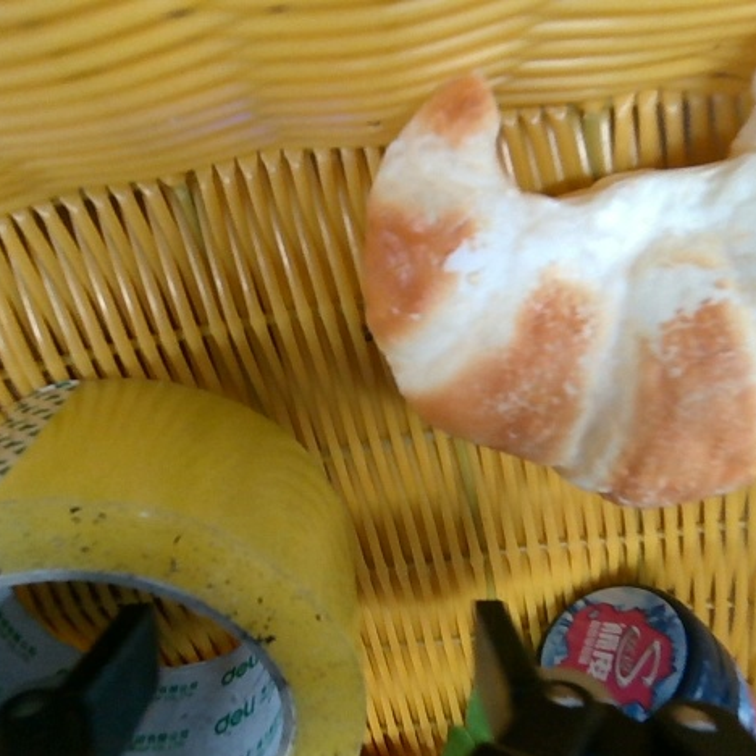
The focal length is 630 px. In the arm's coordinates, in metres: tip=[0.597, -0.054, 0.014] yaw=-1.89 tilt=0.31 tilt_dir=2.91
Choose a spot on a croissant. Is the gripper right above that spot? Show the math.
Croissant: pixel (613, 357)
Going straight down, the gripper lands at: (316, 617)
Gap right in the image ≈ 0.051 m
Gap up in the image ≈ 0.084 m
Image right, in the arm's axes = (cos(yaw), sin(yaw)) = (cos(-1.89), sin(-1.89)) = (-0.314, -0.949)
Image up, in the arm's axes = (-sin(yaw), cos(yaw)) = (0.949, -0.314)
Move = gap right × image right + gap up × image up = 0.051 × (-0.314, -0.949) + 0.084 × (0.949, -0.314) = (0.064, -0.075) m
Target = tip + move = (0.597, -0.054) + (0.064, -0.075) = (0.661, -0.129) m
Length of the move = √(0.064² + (-0.075)²) = 0.099 m
Lined up (within 0.02 m)? 0.099 ≥ 0.02, so no
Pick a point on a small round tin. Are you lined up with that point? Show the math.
Small round tin: pixel (643, 663)
Going straight down, the gripper lands at: (316, 617)
Gap right in the image ≈ 0.082 m
Gap up in the image ≈ -0.005 m
Image right, in the arm's axes = (cos(yaw), sin(yaw)) = (cos(-1.89), sin(-1.89)) = (-0.314, -0.949)
Image up, in the arm's axes = (-sin(yaw), cos(yaw)) = (0.949, -0.314)
Move = gap right × image right + gap up × image up = 0.082 × (-0.314, -0.949) + (-0.005) × (0.949, -0.314) = (-0.030, -0.076) m
Target = tip + move = (0.597, -0.054) + (-0.030, -0.076) = (0.567, -0.130) m
Length of the move = √((-0.030)² + (-0.076)²) = 0.082 m
Lined up (within 0.02 m)? 0.082 ≥ 0.02, so no
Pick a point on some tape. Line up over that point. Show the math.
Tape: pixel (146, 485)
Going straight down, the gripper lands at: (316, 617)
Gap right in the image ≈ -0.028 m
Gap up in the image ≈ 0.061 m
Image right, in the arm's axes = (cos(yaw), sin(yaw)) = (cos(-1.89), sin(-1.89)) = (-0.314, -0.949)
Image up, in the arm's axes = (-sin(yaw), cos(yaw)) = (0.949, -0.314)
Move = gap right × image right + gap up × image up = -0.028 × (-0.314, -0.949) + 0.061 × (0.949, -0.314) = (0.067, 0.007) m
Target = tip + move = (0.597, -0.054) + (0.067, 0.007) = (0.664, -0.047) m
Length of the move = √(0.067² + 0.007²) = 0.067 m
Already lined up (within 0.02 m)? 0.067 ≥ 0.02, so no
